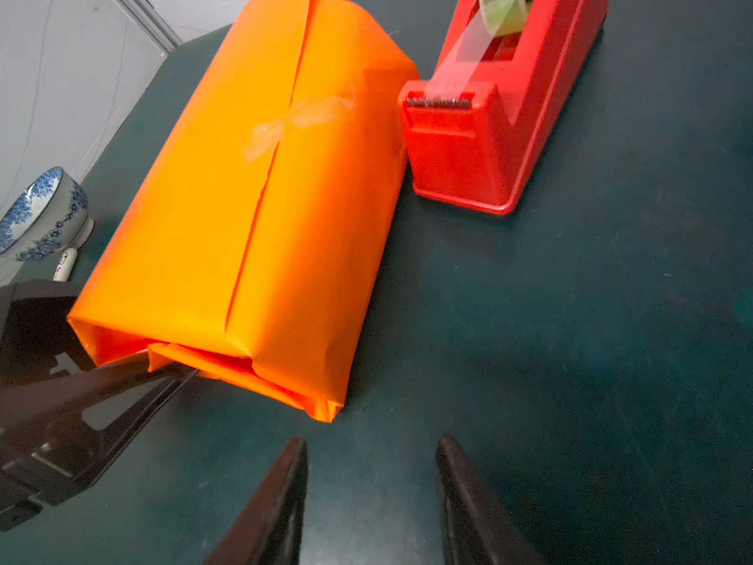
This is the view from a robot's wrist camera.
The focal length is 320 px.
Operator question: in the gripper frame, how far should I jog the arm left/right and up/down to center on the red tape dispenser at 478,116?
You'd move 4.7cm right and 8.3cm up.
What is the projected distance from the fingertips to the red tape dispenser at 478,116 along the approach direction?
8.1cm forward.
